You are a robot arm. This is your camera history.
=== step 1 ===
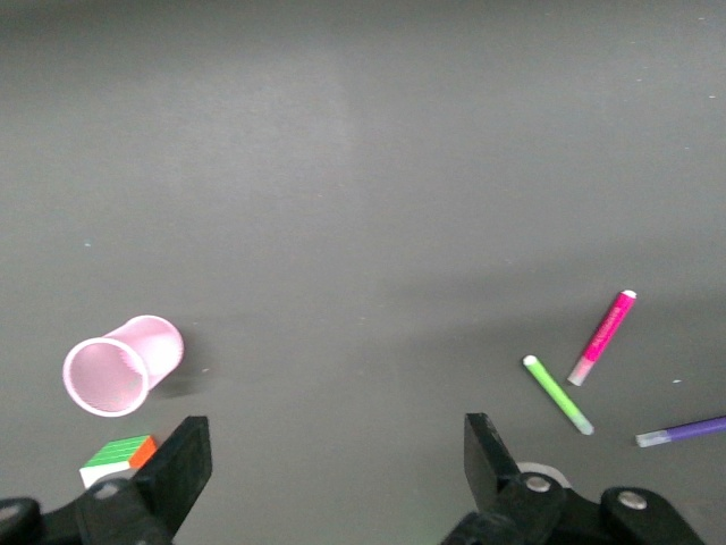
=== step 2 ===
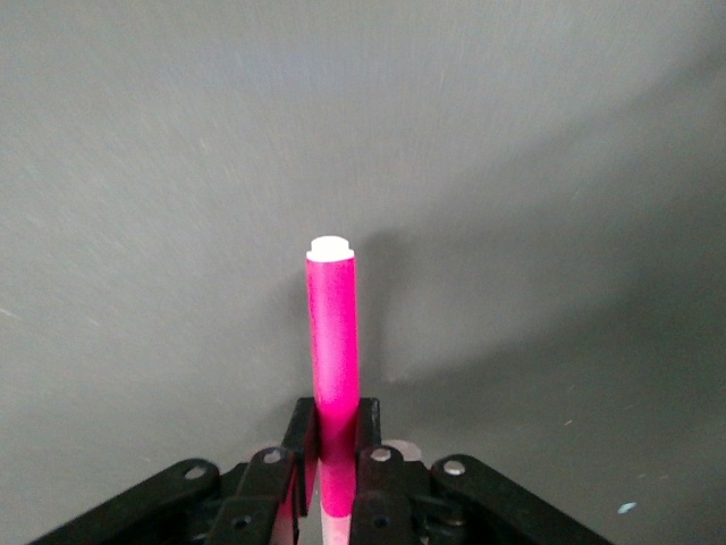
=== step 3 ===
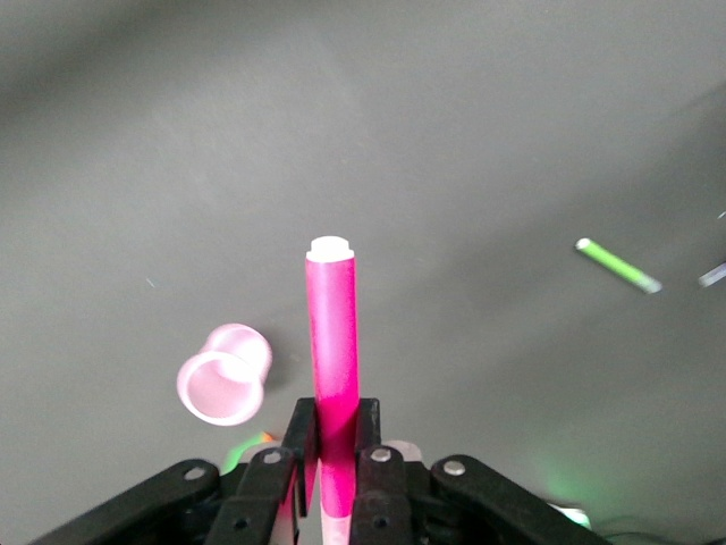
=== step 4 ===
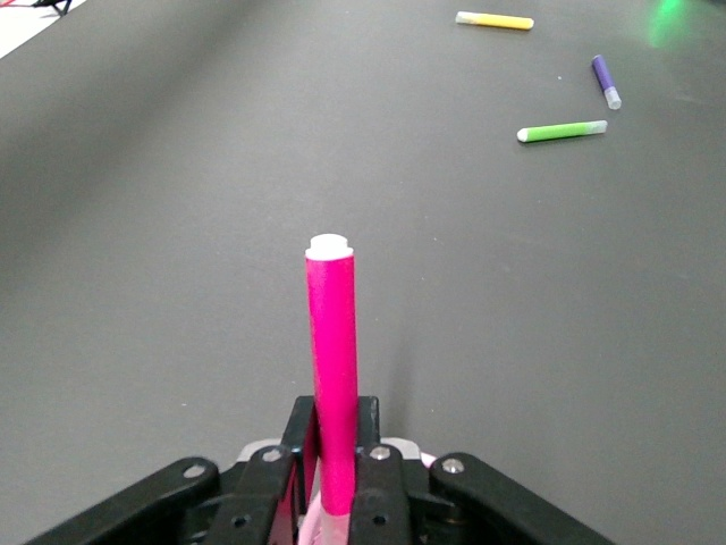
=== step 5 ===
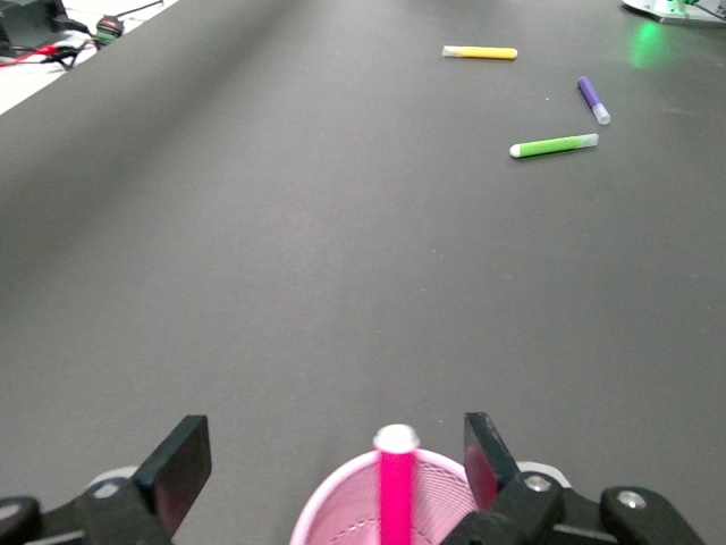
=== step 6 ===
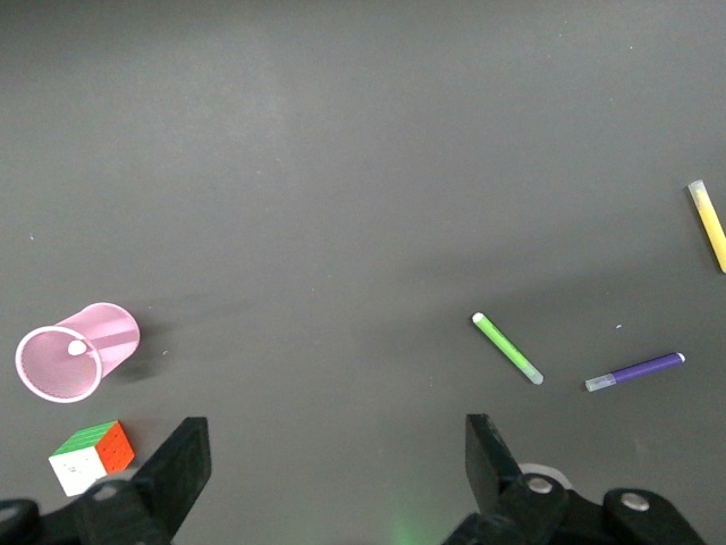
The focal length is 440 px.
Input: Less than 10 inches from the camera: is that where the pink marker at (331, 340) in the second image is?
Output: yes
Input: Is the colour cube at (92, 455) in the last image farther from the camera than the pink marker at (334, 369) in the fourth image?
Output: yes
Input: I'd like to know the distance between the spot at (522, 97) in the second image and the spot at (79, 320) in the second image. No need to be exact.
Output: about 8 inches
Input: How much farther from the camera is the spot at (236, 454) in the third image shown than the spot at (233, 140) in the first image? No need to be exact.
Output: 5 inches
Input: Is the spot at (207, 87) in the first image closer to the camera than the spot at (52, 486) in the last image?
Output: yes
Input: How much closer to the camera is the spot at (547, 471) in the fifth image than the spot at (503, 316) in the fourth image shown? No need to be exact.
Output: 4 inches
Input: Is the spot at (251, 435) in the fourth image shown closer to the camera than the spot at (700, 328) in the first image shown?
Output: yes
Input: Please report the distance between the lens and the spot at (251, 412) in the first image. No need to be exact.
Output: about 23 inches
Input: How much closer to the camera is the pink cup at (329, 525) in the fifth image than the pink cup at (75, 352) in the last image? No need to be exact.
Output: 11 inches
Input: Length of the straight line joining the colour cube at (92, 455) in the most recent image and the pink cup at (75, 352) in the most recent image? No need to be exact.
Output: about 5 inches
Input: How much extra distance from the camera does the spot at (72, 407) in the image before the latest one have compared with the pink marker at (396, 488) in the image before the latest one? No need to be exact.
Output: about 4 inches
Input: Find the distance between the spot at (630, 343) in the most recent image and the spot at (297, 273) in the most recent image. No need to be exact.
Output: about 18 inches
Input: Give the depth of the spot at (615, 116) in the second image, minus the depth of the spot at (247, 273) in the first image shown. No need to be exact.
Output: -14 inches
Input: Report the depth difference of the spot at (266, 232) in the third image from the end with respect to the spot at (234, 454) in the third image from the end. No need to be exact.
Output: about 5 inches
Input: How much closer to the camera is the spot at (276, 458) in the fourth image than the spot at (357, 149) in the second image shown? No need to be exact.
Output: 2 inches
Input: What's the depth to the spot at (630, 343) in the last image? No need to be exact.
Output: about 23 inches
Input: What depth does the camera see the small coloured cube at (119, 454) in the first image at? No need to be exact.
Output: about 21 inches
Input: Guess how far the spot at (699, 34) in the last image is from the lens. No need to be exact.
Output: about 19 inches
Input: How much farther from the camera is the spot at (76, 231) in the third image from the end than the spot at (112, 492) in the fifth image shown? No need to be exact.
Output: 10 inches
